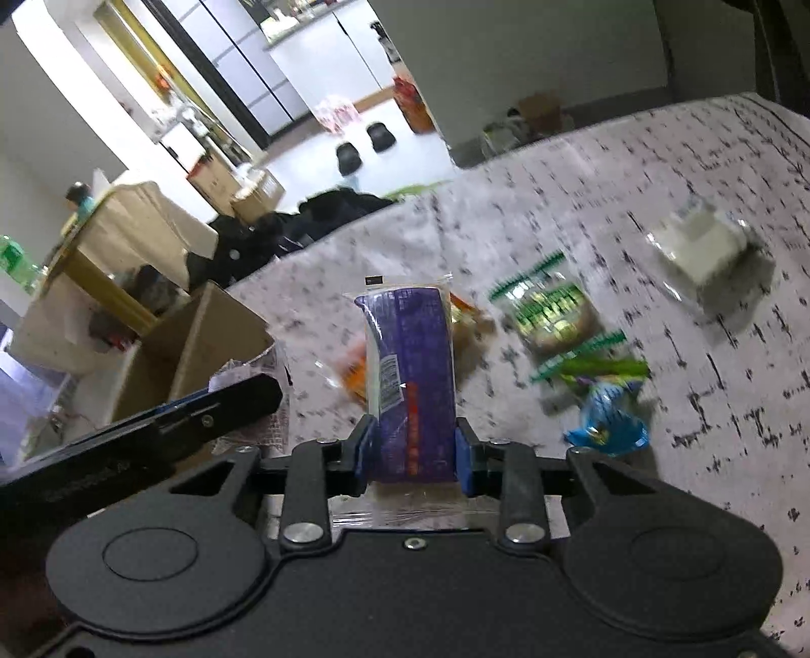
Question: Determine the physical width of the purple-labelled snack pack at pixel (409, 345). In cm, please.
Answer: 3.4

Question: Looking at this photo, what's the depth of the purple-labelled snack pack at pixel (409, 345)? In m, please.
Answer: 0.145

